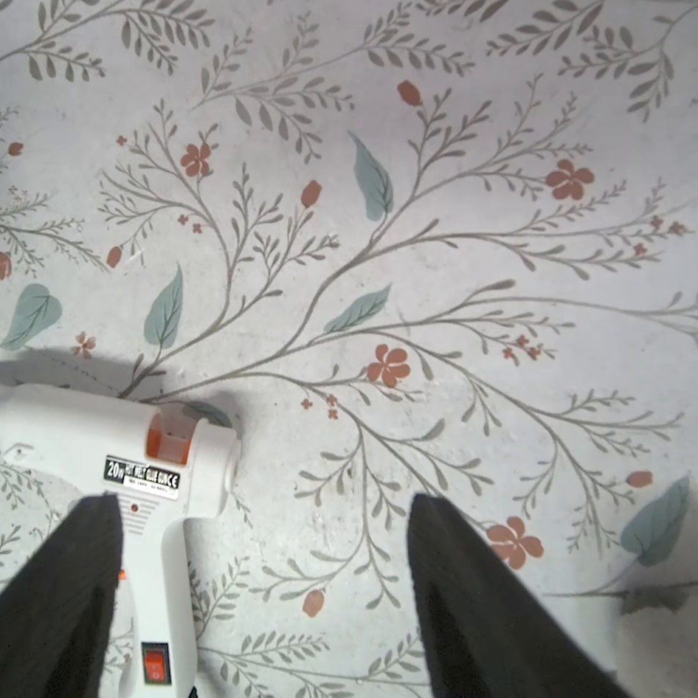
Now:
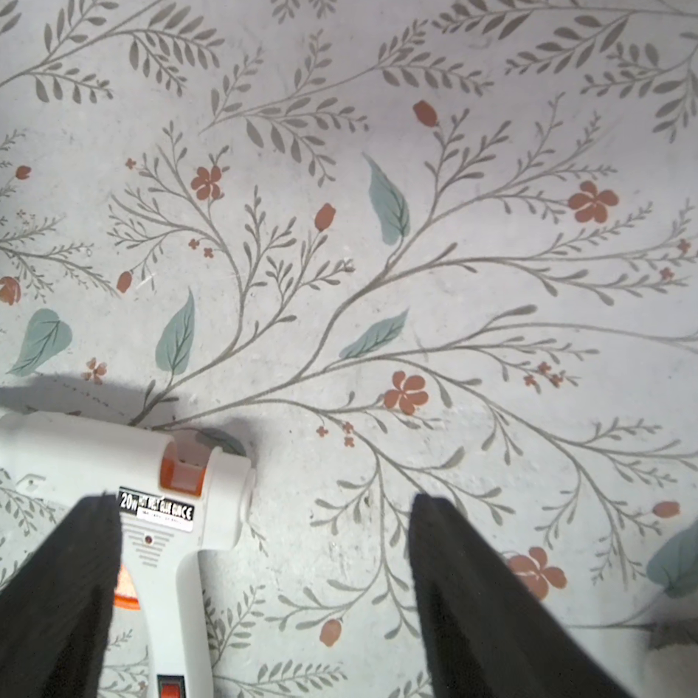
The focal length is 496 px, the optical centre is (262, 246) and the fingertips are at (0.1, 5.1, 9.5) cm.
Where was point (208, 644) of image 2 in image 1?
[192, 615]
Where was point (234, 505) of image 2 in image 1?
[219, 474]
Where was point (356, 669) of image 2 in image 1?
[338, 639]
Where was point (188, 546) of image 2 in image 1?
[173, 514]
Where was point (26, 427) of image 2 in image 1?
[14, 398]
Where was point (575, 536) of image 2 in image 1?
[551, 506]
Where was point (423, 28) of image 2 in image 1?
[408, 10]
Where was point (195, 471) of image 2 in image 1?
[182, 443]
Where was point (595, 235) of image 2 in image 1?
[572, 211]
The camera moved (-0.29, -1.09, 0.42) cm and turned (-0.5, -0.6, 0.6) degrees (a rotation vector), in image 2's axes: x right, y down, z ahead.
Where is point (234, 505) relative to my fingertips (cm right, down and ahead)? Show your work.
In image 1: (219, 474)
Lens distortion: small
Corrected for the turn = (219, 474) rotated by (0.5, 0.6, -0.6) degrees = (227, 469)
Shift in y = 469 − 505 = -36 px
Pixels from centre = 469 − 246 = 223 px
Depth = (focal length × move down − pixels from centre × move ahead) / shift = (496 × (-1.09) − 223 × 0.42) / (-36) = (-540.64 − 93.66) / (-36) = -634.3 / (-36) = 17.6 cm
Right of the camera ≈ -1.0 cm
Down from the camera ≈ 8.6 cm
From the fingertips = (right, down, depth) − fingertips = (-1.0, 8.6, 17.6) − (0.1, 5.1, 9.5) = (-1.1, 3.5, 8.1) cm
Between the fingers? no
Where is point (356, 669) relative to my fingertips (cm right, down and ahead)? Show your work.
In image 1: (338, 639)
Lens distortion: small
Corrected for the turn = (338, 639) rotated by (0.5, 0.6, -0.6) degrees = (347, 632)
Shift in y = 632 − 669 = -37 px
Pixels from centre = 632 − 246 = 386 px
Depth = (focal length × move down − pixels from centre × move ahead) / shift = (496 × (-1.09) − 386 × 0.42) / (-37) = (-540.64 − 162.12) / (-37) = -702.76 / (-37) = 19.0 cm
Right of the camera ≈ 3.6 cm
Down from the camera ≈ 15.2 cm
From the fingertips = (right, down, depth) − fingertips = (3.6, 15.2, 19.0) − (0.1, 5.1, 9.5) = (3.5, 10.1, 9.5) cm
Between the fingers? no
